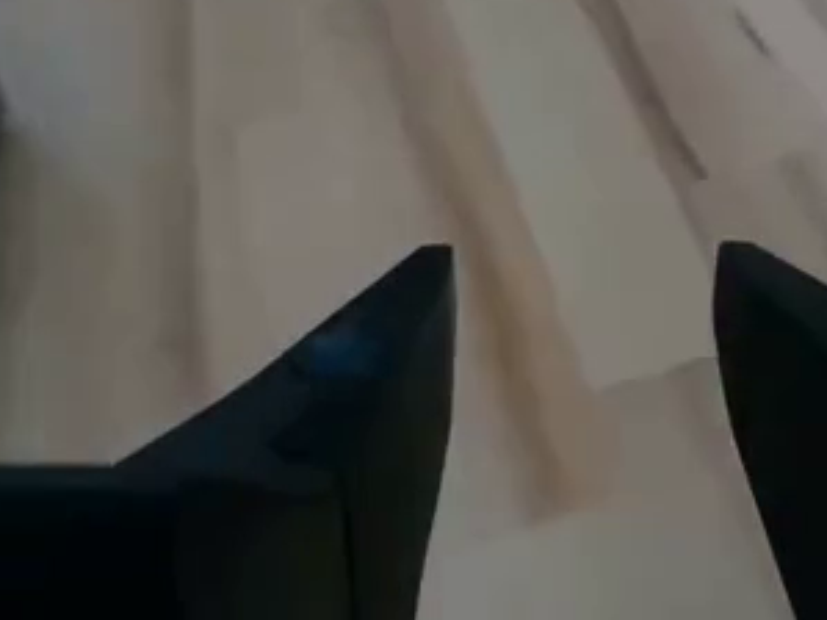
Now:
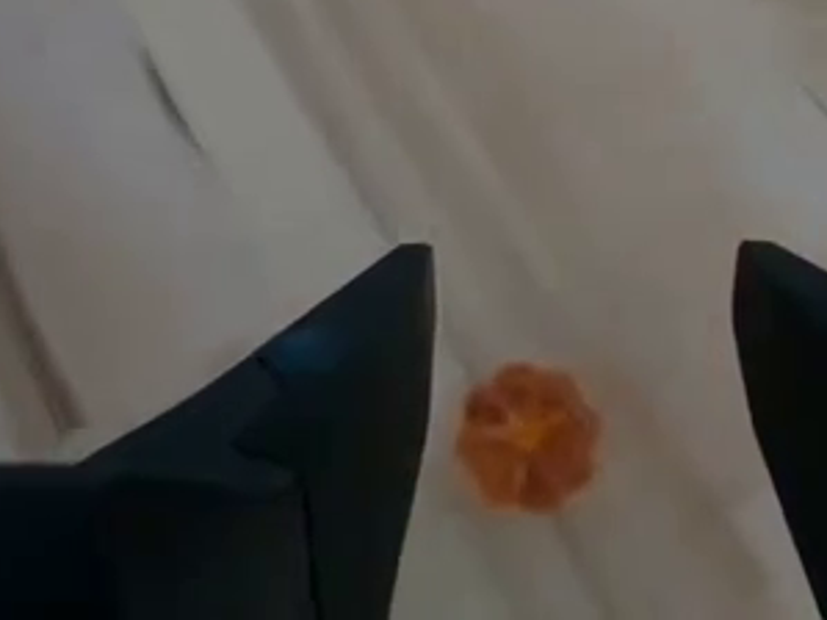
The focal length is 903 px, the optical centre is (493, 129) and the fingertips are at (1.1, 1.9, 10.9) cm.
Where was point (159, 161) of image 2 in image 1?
[751, 67]
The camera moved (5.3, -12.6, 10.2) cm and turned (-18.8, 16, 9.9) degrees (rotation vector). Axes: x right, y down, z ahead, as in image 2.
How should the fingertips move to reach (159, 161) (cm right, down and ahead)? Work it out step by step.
Match in image 1: (751, 67)
Lens distortion: small
With the camera's turn undone = (751, 67) rotated by (18.8, -16, -9.9) degrees = (460, -266)
Parallax in y = -266 - 161 = -427 px
Pixels from centre = -266 - 129 = -395 px
Depth = (focal length × move down - pixels from centre × move ahead) / parallax = (903 × (-12.6) - (-395) × 10.2) / (-427) = (-11377.8 - (-4029)) / (-427) = -7348.8 / (-427) = 17.2 cm
Right of the camera = (x - centre x) × depth / focal length = (159 - 493) × 17.2 / 903 = -6.4 cm
Down from the camera = (y - centre y) × depth / focal length = (161 - 129) × 17.2 / 903 = 0.6 cm
From the fingertips = (right, down, depth) - fingertips = (-6.4, 0.6, 17.2) - (1.1, 1.9, 10.9) = (-7.5, -1.3, 6.3) cm
Between the fingers? no
